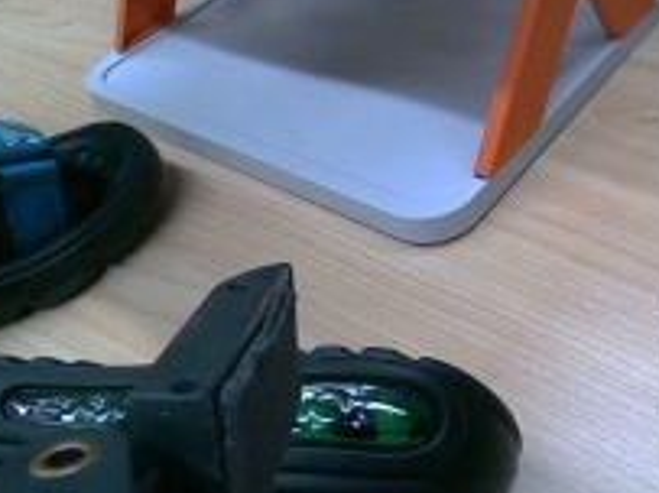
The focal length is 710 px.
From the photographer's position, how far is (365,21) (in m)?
0.37

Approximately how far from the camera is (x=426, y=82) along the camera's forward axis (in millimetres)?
315

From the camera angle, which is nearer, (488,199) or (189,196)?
(488,199)

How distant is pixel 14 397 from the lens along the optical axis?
15.2 centimetres

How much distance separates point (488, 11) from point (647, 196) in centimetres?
14.3

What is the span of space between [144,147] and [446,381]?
0.20 metres

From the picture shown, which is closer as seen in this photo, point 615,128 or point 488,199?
point 488,199

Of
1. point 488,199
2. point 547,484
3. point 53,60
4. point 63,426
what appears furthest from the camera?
point 53,60

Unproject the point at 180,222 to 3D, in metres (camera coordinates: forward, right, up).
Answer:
(0.306, -0.060, 0.010)

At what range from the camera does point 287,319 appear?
9.2 centimetres

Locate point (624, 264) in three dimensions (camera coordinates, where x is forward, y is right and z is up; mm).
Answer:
(231, 101, -6)

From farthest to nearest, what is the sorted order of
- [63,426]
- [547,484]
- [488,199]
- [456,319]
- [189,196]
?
[189,196]
[488,199]
[456,319]
[547,484]
[63,426]

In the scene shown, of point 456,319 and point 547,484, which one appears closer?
point 547,484

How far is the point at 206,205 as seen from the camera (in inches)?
12.18

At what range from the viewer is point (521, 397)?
0.679 feet

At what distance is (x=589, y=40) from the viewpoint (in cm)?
30.7

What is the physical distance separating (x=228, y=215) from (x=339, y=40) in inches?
4.63

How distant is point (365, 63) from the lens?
33.9 cm

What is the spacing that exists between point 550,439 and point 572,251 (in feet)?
0.24

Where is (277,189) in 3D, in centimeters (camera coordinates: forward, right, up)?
(30.5, -2.1, 2.4)

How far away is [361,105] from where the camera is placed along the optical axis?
1.033 feet

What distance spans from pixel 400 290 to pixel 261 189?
0.09 metres

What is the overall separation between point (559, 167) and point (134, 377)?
0.624 ft
